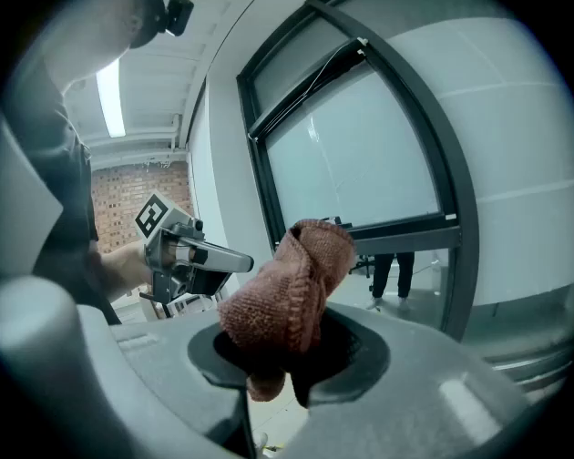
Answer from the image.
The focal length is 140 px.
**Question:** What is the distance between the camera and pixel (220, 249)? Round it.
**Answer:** Around 18 cm.

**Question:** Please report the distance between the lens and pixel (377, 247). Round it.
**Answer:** Around 49 cm.

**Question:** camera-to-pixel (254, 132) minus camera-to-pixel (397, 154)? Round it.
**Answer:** Around 44 cm.

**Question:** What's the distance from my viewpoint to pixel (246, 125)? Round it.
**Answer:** Around 91 cm.

